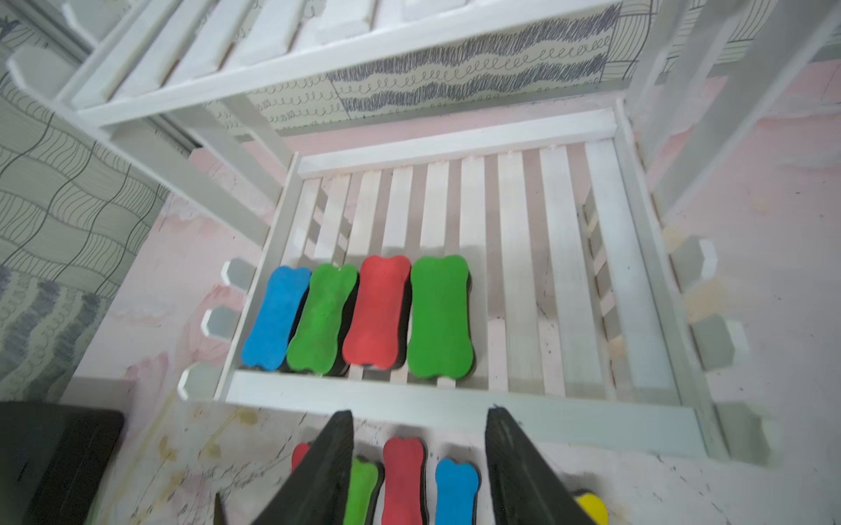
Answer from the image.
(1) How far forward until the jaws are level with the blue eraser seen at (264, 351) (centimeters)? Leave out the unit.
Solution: 9.1
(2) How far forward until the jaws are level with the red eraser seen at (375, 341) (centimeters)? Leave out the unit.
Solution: 7.8
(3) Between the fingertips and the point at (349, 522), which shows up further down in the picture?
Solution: the point at (349, 522)
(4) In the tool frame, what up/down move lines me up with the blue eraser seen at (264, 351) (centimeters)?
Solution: down by 5.7
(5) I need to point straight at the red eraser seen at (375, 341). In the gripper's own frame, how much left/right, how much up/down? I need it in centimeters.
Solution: left by 2.6, down by 3.7
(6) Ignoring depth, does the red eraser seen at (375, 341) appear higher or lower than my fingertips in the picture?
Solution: higher
